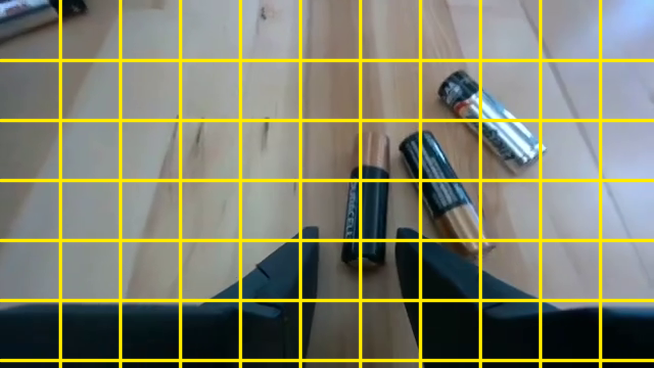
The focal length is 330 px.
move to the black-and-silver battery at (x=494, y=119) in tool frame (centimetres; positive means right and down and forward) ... [5.4, -3.6, 3.4]
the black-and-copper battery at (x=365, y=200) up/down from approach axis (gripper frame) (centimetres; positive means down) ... -1.5
